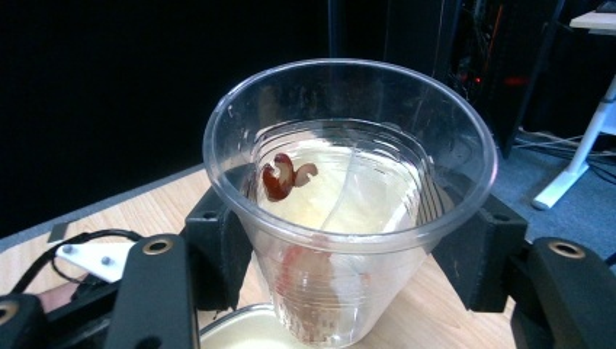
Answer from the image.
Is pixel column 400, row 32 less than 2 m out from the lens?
yes

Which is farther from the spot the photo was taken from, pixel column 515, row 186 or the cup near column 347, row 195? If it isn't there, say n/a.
pixel column 515, row 186

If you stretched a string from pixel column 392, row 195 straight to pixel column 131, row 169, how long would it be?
1.4 m

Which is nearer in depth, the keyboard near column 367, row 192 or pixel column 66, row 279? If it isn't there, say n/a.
n/a

